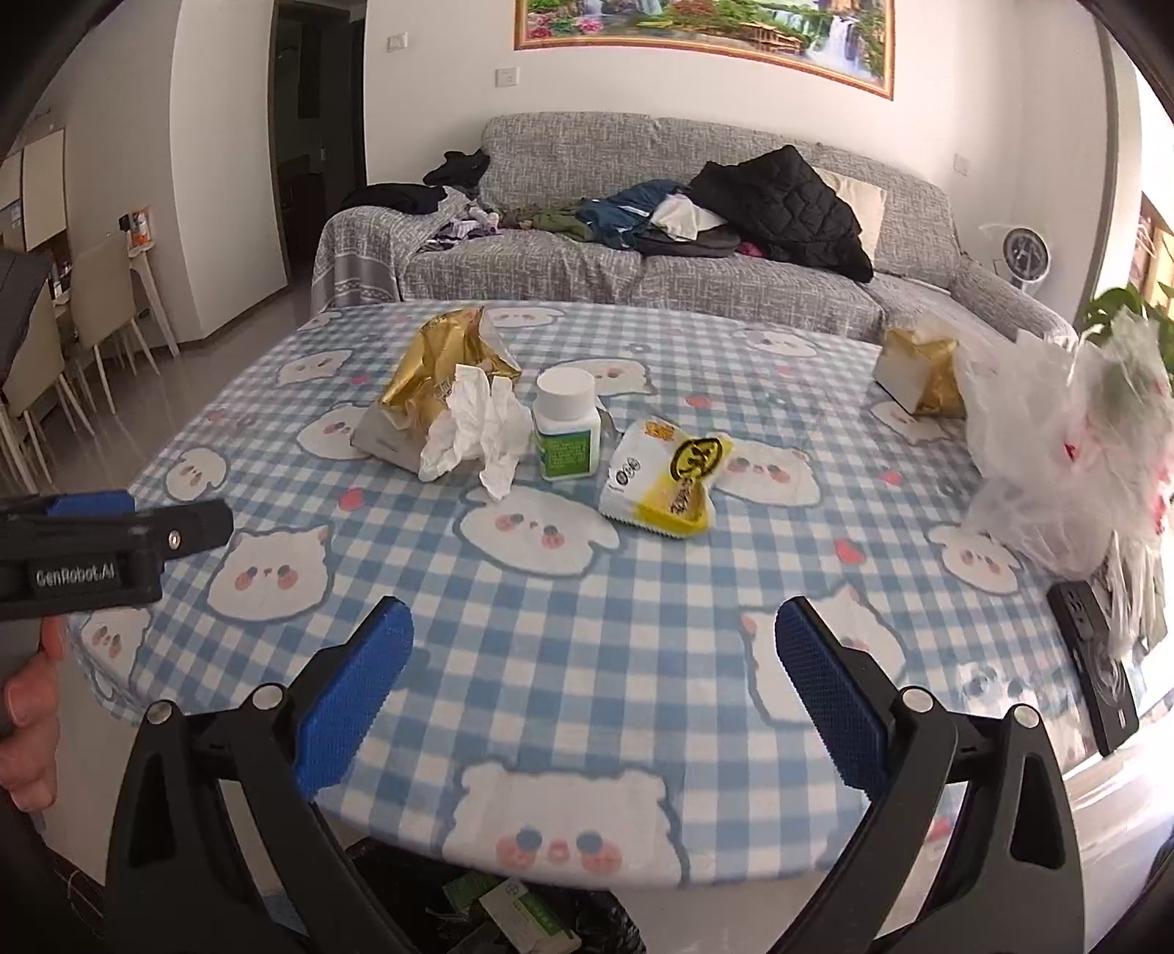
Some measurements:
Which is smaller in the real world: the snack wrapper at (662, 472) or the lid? The lid.
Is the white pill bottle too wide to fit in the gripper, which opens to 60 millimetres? No.
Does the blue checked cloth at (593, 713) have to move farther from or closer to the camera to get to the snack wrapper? Farther.
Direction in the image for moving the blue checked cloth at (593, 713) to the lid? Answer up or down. Up.
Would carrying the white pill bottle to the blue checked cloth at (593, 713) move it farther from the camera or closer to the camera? Closer.
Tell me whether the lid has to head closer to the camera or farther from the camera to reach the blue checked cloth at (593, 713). Closer.
